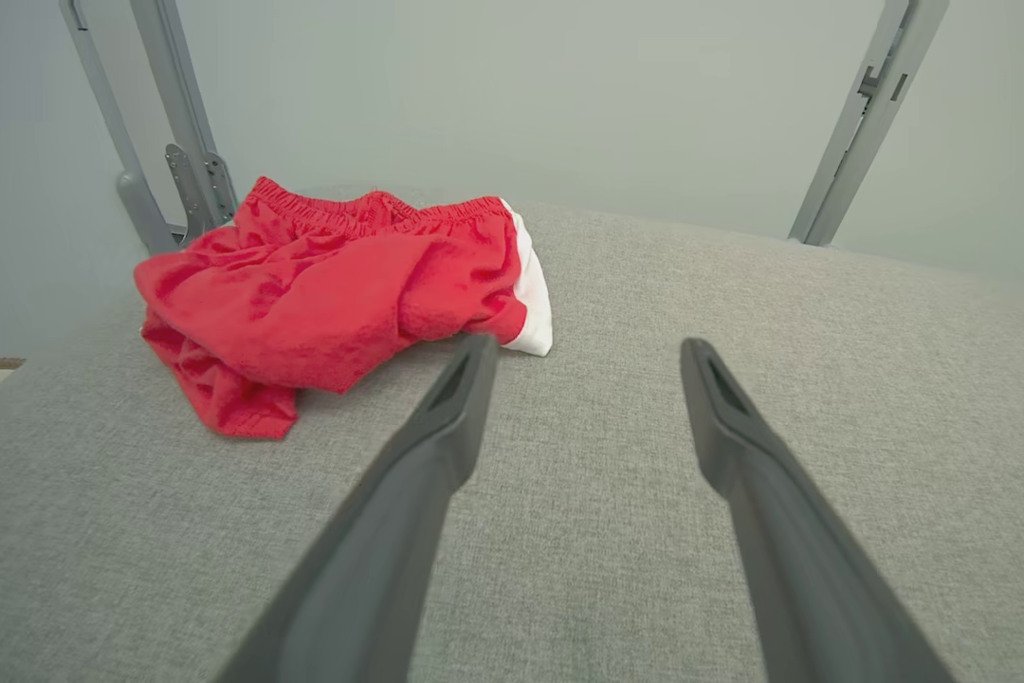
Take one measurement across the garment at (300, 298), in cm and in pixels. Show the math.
Physical span ≈ 22.1 cm
Edge pixels: (151, 345), (525, 228)
Span in the image = sqrt((525 - 151)^2 + (345 - 228)^2) = 392 px
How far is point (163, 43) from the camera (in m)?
0.607
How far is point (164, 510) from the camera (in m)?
0.171
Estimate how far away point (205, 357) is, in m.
0.196
